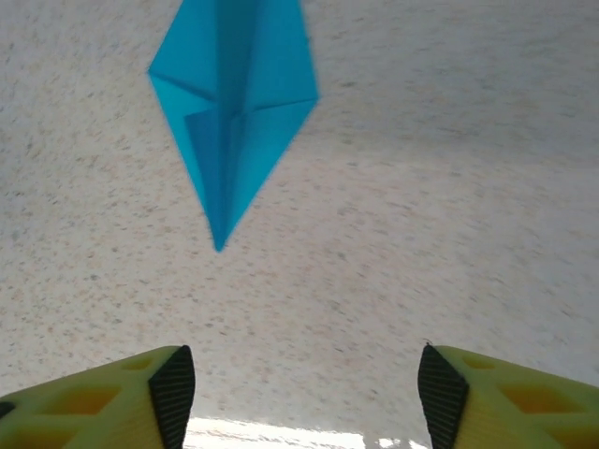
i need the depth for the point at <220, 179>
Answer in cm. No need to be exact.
26

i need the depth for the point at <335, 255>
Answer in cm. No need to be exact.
27

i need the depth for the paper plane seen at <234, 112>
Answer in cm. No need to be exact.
27

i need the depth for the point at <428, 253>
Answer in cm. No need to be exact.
26

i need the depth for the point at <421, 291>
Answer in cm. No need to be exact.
26

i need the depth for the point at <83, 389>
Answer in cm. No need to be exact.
7

